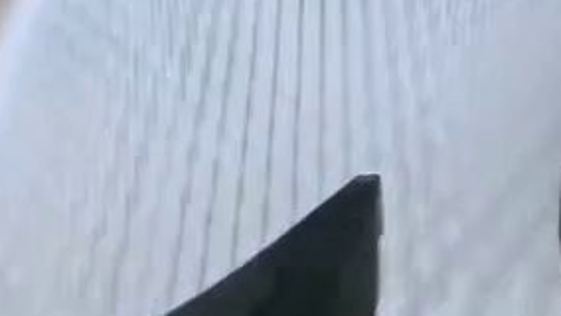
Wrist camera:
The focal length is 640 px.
Camera distance of the spot at (x=552, y=277)?
Answer: 16.3 cm
what is distance of the spot at (x=111, y=255) to the camera
Answer: 19.8 cm
Is it the spot at (x=249, y=293) or the spot at (x=101, y=137) that's closer to the camera?
Answer: the spot at (x=249, y=293)
